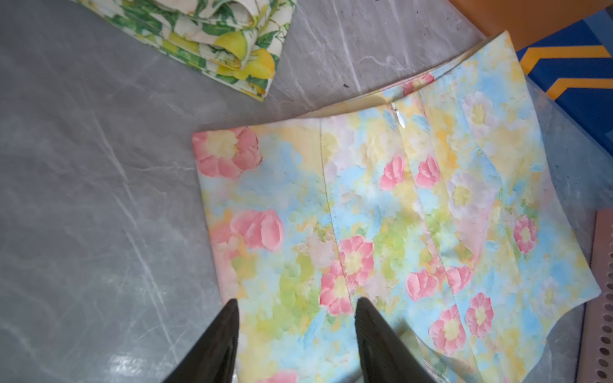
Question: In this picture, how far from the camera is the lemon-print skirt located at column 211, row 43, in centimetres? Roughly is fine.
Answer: approximately 13 cm

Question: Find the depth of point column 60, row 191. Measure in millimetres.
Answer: approximately 127 mm

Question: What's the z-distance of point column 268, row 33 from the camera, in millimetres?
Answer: approximately 157 mm

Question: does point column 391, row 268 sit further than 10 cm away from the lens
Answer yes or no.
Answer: yes

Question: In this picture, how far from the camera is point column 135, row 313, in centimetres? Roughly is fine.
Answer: approximately 14 cm

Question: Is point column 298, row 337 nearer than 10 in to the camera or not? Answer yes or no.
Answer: yes

